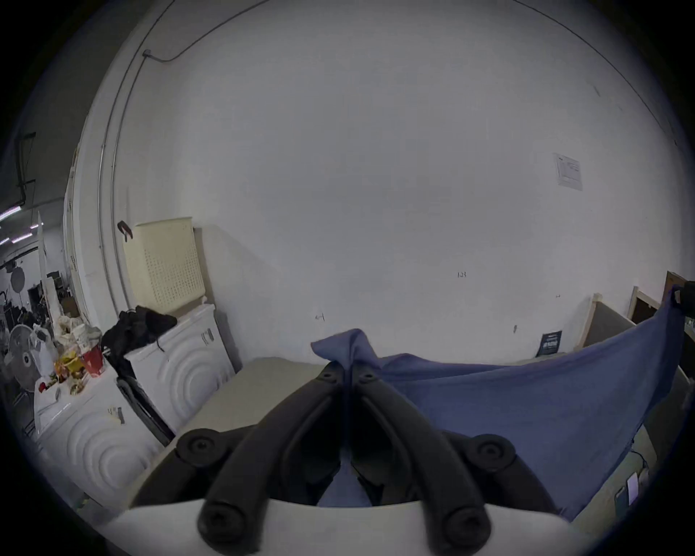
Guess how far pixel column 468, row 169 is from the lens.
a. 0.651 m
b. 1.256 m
a.
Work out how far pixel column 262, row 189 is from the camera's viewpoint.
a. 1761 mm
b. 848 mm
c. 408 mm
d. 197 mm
b.
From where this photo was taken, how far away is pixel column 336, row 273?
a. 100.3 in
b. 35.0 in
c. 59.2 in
b.
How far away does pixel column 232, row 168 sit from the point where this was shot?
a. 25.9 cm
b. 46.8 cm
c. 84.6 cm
c.
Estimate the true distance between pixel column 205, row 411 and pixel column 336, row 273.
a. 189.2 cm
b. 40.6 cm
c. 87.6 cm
c.
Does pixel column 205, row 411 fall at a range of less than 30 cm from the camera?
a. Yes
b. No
b.
